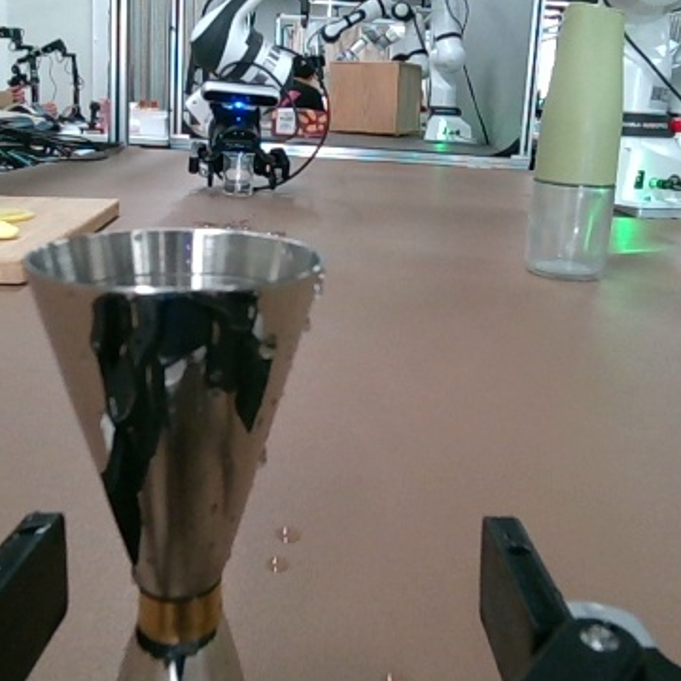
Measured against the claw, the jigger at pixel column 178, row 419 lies left.
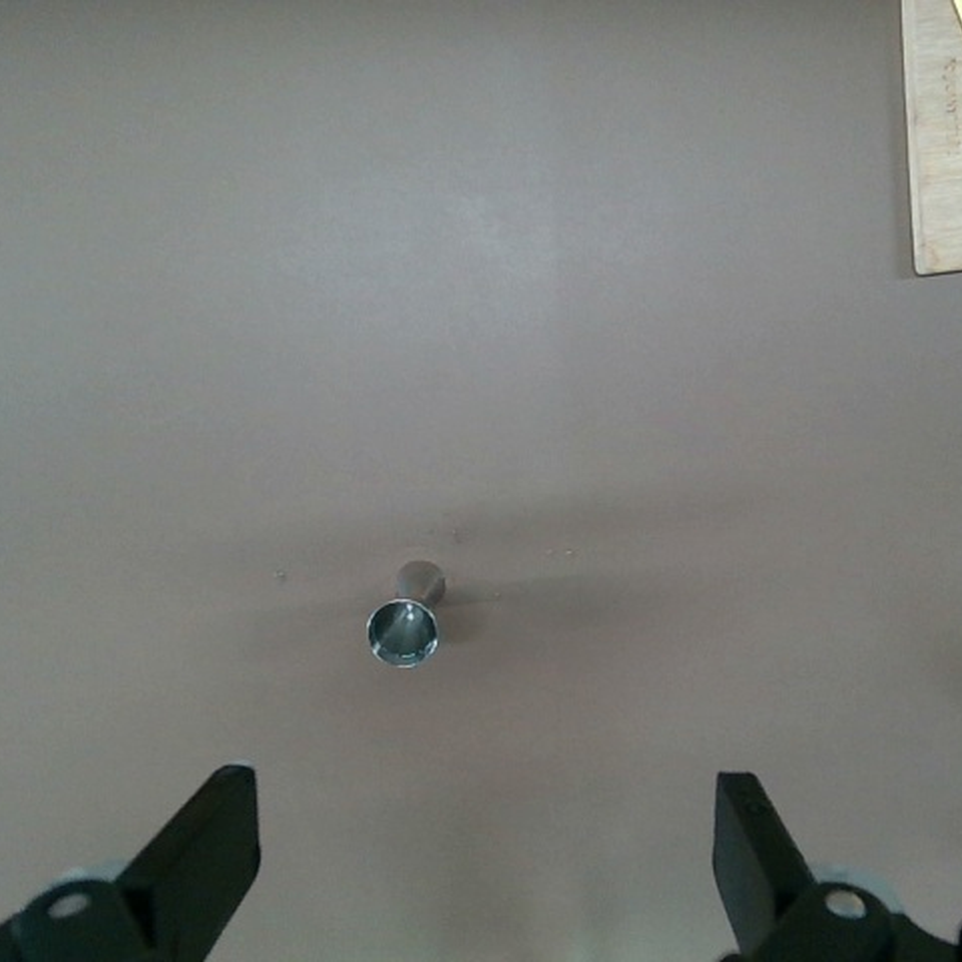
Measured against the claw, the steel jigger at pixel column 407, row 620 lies left.
